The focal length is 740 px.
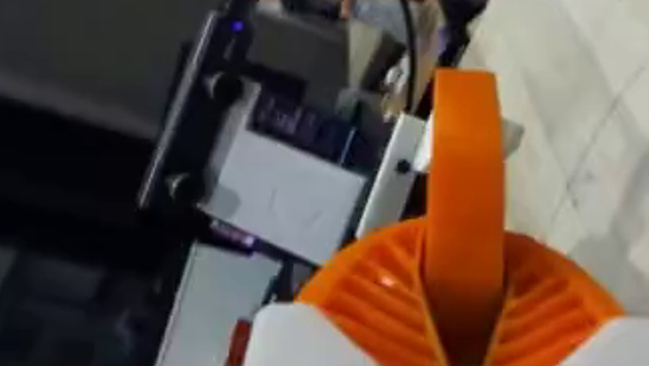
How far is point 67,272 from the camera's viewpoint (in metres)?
3.710

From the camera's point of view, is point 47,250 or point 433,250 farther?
point 47,250

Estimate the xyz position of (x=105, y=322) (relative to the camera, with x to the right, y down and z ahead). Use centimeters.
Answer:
(-98.9, 64.6, 359.1)

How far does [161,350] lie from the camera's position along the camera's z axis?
2600mm

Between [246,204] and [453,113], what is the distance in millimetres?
289

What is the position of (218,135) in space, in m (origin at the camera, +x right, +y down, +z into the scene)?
(-0.061, -0.028, 0.449)

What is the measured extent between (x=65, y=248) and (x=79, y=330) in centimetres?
53.0

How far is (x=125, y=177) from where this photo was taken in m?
3.337

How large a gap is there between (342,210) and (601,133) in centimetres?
25.8

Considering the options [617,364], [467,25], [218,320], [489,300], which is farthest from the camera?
[218,320]

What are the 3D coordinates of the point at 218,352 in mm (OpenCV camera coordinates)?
(-359, 590, 2637)

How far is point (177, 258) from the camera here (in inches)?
121.51

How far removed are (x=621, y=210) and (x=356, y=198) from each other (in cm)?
20.9

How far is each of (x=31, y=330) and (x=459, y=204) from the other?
12.018ft

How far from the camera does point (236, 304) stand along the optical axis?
110.90 inches

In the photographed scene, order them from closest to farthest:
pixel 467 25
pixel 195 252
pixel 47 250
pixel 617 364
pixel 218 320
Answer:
1. pixel 617 364
2. pixel 467 25
3. pixel 218 320
4. pixel 195 252
5. pixel 47 250

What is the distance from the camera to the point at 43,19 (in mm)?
3168

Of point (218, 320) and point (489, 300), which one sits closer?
point (489, 300)

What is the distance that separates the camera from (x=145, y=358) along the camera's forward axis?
2671 millimetres

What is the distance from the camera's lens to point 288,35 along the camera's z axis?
321.4 centimetres

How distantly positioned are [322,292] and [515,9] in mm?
771

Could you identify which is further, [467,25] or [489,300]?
[467,25]

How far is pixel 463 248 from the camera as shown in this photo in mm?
144
